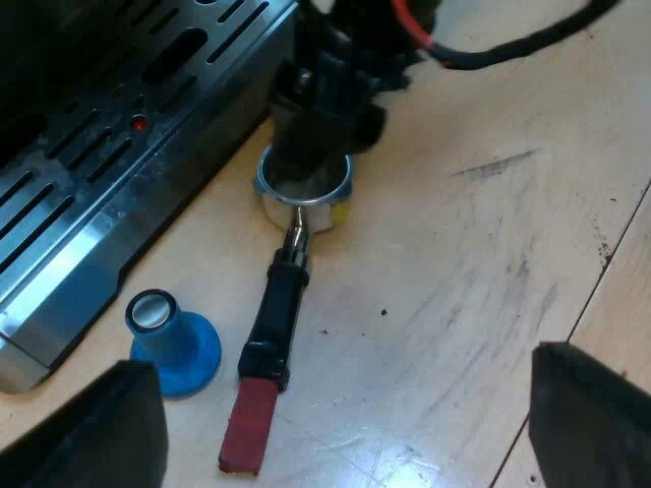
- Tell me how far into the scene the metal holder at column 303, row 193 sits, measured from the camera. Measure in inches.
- 14.7 inches
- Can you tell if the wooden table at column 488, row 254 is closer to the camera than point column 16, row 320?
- No
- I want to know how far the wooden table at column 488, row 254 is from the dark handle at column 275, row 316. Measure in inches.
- 5.8 inches
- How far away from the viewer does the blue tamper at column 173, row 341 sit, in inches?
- 12.3 inches
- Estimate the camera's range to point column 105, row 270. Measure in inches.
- 13.9 inches
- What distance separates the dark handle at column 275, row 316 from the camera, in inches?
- 13.8 inches
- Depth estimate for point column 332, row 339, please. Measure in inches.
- 14.6 inches
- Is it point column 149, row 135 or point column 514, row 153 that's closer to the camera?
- Point column 149, row 135
